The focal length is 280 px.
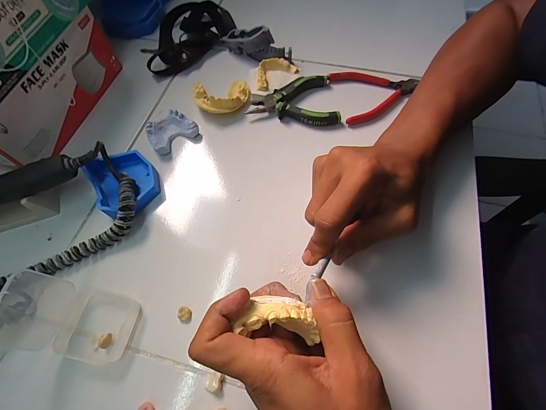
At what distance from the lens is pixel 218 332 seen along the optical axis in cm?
18.1

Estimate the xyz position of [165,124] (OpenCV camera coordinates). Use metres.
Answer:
(-0.134, -0.101, 0.350)

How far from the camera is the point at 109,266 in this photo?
0.28m

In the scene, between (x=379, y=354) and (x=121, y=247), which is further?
(x=121, y=247)

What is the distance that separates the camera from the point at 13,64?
268 mm

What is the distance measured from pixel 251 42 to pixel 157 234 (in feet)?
0.94

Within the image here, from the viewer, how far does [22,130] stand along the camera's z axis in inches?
11.77

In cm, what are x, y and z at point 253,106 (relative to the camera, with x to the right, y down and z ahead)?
(-2.5, -12.6, 35.9)

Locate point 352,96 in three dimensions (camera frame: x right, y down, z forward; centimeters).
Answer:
(10.9, -14.8, 38.3)

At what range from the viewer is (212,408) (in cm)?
22.6

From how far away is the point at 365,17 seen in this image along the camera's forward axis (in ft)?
3.37

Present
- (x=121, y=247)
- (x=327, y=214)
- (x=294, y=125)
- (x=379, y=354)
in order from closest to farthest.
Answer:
(x=327, y=214), (x=379, y=354), (x=121, y=247), (x=294, y=125)

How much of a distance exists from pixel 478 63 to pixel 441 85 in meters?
0.05

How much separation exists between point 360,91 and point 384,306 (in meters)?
0.28

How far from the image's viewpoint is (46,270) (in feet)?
0.90

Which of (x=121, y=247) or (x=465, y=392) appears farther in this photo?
(x=121, y=247)

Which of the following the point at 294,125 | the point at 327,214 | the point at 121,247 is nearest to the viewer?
the point at 327,214

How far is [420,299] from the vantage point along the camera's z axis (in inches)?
10.02

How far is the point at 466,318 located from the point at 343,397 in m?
0.15

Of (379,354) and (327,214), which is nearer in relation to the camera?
(327,214)

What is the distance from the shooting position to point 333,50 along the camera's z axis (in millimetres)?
1164

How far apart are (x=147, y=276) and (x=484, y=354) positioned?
30.7cm

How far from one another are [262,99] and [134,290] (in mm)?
265
